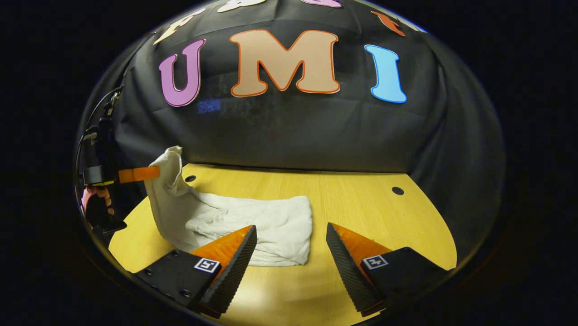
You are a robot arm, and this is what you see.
Out of the point at (351, 268) and the point at (221, 107), which one is the farther away? Return JSON.

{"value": "point at (221, 107)"}

Which of the two, the point at (241, 120) or the point at (314, 206), is further from the camera? Return JSON.

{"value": "point at (241, 120)"}

Distance, the point at (280, 172) to the point at (295, 241) in mm? Return JSON.

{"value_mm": 354}

What depth does the camera see the point at (295, 241) at in mm? Return JSON.

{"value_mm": 272}

Which is closer: the point at (309, 147), the point at (280, 172)? Return JSON.

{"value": "point at (309, 147)"}

